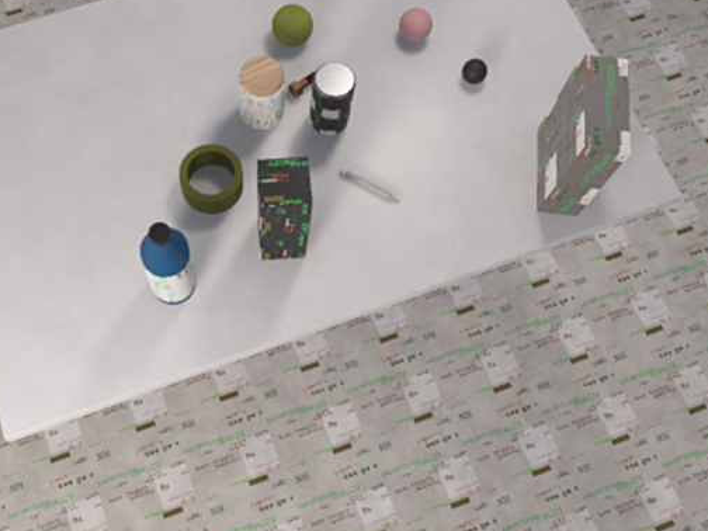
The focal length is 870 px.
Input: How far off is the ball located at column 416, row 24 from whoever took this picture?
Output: Its depth is about 1.47 m.
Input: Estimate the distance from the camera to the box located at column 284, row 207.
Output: It's roughly 1.17 m from the lens.
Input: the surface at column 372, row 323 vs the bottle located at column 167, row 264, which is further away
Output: It would be the surface at column 372, row 323.
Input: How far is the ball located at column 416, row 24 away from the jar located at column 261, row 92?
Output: I get 0.32 m.
